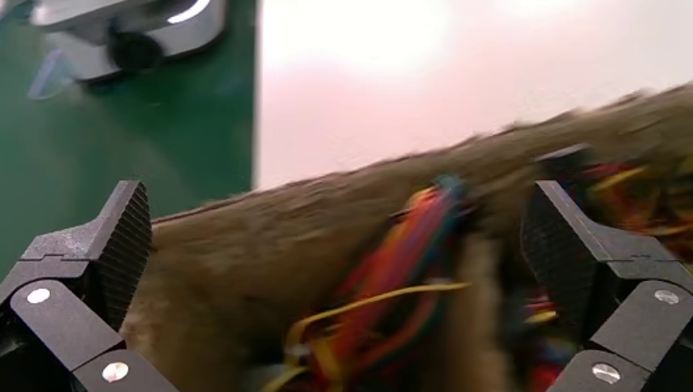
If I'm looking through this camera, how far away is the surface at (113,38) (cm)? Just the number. 182.2
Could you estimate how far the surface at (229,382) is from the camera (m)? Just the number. 0.308
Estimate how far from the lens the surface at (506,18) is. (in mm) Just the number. 716
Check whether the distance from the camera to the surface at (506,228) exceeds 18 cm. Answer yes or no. Yes
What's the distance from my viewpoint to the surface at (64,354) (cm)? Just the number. 8.2
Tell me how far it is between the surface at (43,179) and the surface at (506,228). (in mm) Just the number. 1929
